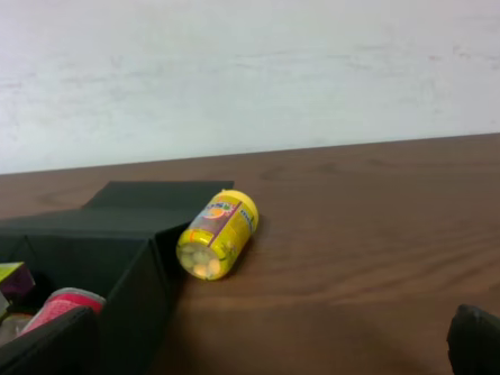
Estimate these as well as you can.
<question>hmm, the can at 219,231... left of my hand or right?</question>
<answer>left</answer>
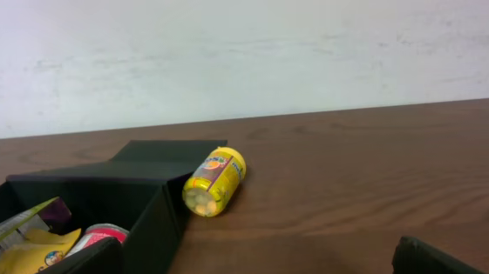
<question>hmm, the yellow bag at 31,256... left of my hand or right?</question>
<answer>left</answer>
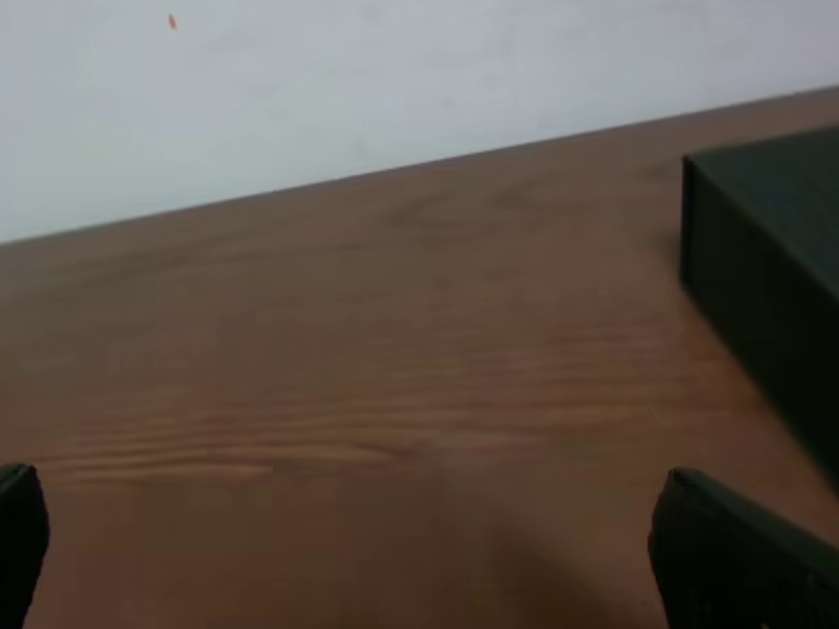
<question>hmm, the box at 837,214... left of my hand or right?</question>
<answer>right</answer>
